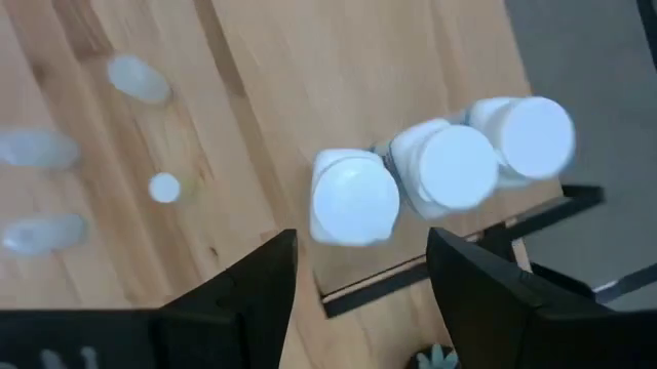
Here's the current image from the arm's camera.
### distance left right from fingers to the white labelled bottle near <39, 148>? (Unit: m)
About 0.269 m left.

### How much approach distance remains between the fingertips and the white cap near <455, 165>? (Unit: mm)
59 mm forward.

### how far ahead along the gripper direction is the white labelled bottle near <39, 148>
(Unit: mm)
186 mm from the fingertips.

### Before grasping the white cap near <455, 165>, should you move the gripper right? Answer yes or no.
Yes.

